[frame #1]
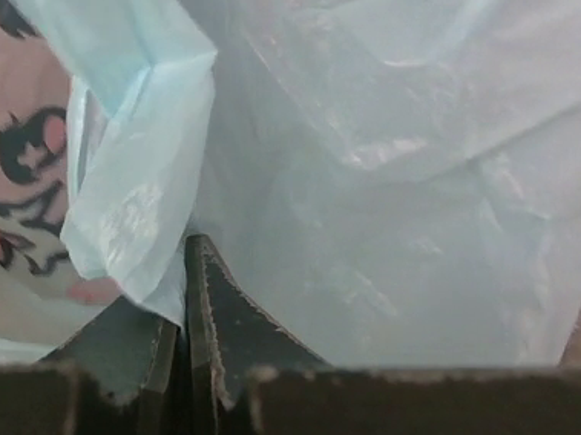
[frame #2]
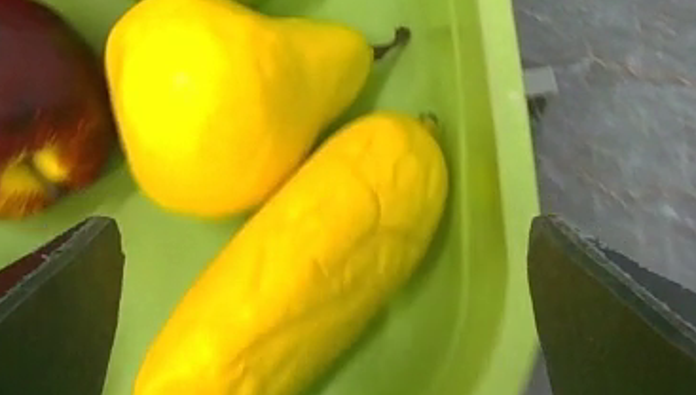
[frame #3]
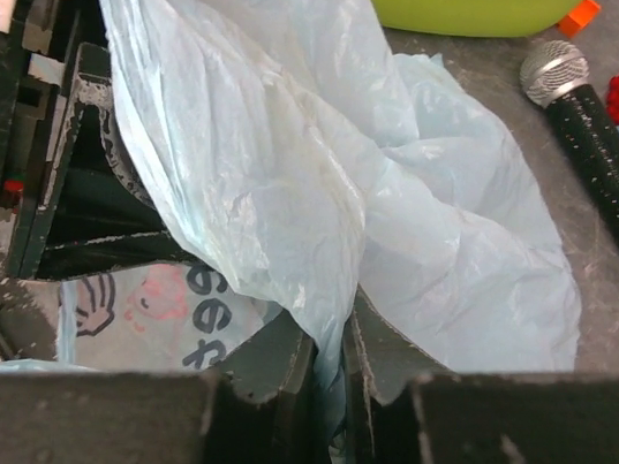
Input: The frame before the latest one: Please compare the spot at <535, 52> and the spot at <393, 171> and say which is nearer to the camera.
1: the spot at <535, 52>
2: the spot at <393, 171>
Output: 2
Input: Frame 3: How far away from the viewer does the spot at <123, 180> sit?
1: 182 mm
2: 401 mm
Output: 1
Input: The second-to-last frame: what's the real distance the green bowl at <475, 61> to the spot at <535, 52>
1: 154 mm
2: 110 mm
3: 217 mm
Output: 2
